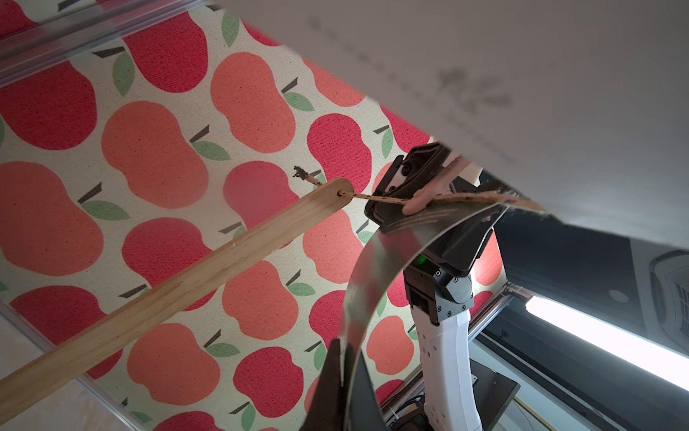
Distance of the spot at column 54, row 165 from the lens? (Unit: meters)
Depth: 0.395 meters.

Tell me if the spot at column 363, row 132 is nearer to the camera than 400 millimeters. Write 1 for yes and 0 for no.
0

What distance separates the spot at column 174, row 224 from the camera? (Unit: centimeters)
The camera is 46.3 centimeters from the spot at column 174, row 224.

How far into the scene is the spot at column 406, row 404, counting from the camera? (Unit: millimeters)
It's roughly 679 millimeters from the lens.

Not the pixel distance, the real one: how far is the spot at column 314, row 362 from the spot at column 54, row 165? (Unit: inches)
Best guess: 24.5 inches.

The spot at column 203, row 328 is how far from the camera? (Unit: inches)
About 19.8 inches.

